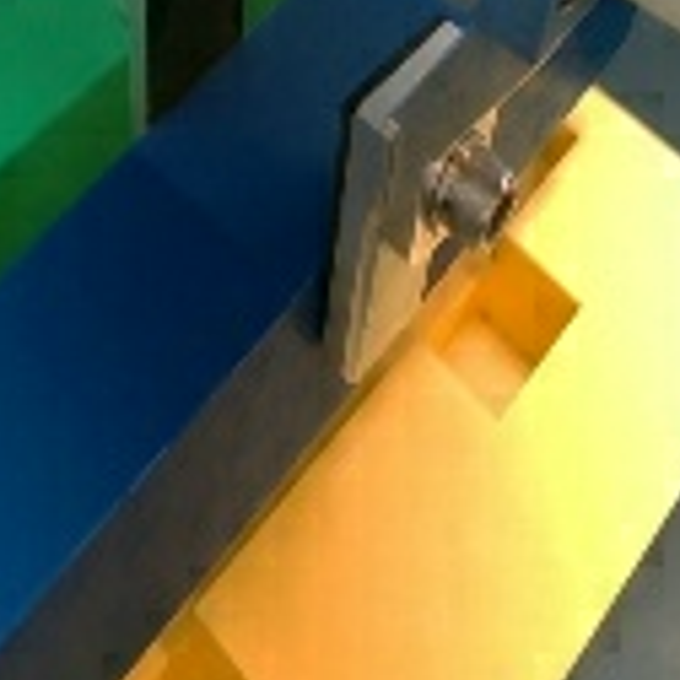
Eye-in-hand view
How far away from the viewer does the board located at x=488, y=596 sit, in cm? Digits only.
17.3
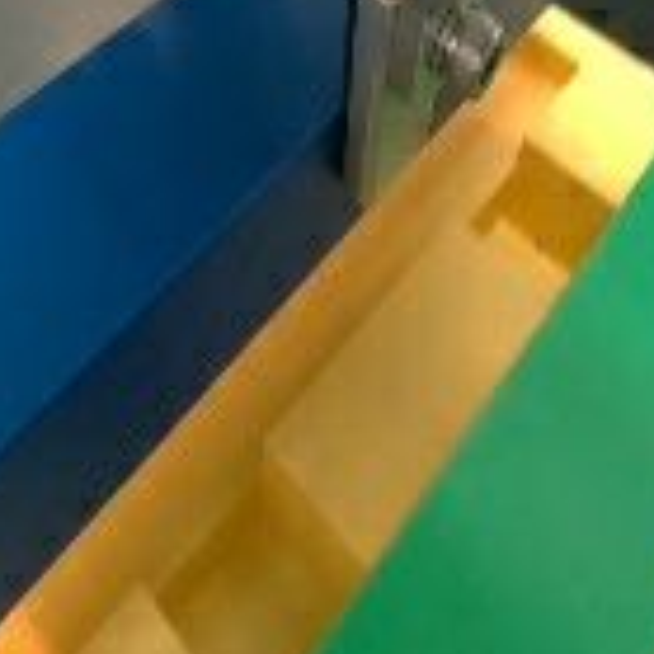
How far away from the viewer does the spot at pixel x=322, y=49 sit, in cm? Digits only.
12.6
